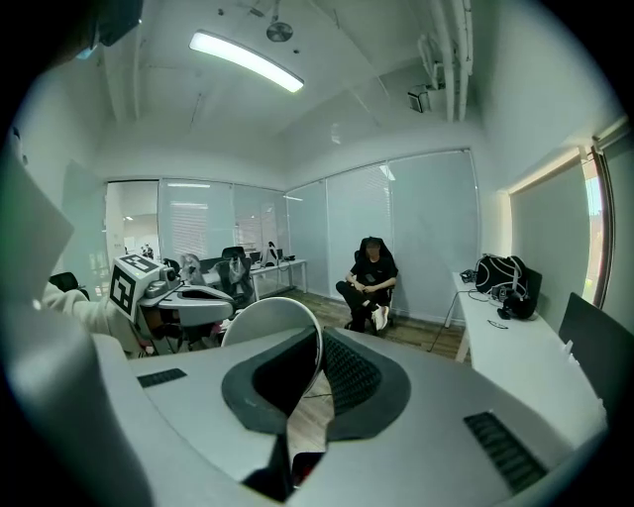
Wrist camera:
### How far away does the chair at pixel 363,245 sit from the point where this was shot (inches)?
Depth: 80.8 in.

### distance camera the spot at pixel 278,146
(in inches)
Roughly 113.5 in.

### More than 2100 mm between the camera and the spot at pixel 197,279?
No.

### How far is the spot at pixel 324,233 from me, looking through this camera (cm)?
Maybe 275.9 cm.

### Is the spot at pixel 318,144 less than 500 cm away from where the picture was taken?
Yes.

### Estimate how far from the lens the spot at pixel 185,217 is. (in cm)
Estimated at 185.6 cm.

